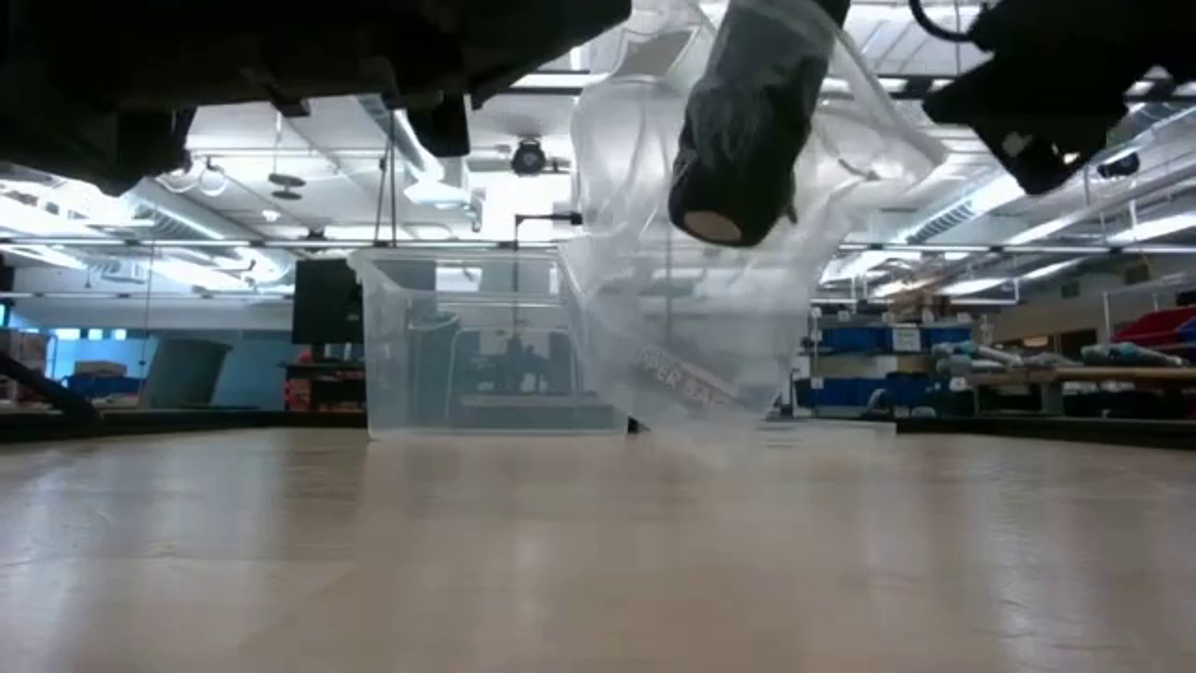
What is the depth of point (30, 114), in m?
0.211
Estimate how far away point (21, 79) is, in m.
0.199
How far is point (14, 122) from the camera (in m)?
0.229
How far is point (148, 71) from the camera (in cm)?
21.3
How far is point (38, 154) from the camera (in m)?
0.242
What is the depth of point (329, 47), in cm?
21.8
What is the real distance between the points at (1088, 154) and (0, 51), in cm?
43.0
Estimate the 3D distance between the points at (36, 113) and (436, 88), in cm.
13.5
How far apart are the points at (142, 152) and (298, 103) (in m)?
0.080
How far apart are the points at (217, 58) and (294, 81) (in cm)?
2.4
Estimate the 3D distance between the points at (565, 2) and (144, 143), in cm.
19.0
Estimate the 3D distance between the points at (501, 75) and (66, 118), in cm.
15.0
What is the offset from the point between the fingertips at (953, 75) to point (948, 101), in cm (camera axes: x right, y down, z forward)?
0.6, 0.4, 1.5
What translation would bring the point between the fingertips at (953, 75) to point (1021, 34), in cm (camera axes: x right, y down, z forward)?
0.8, -0.3, -2.2
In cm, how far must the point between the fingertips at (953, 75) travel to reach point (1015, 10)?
2.5
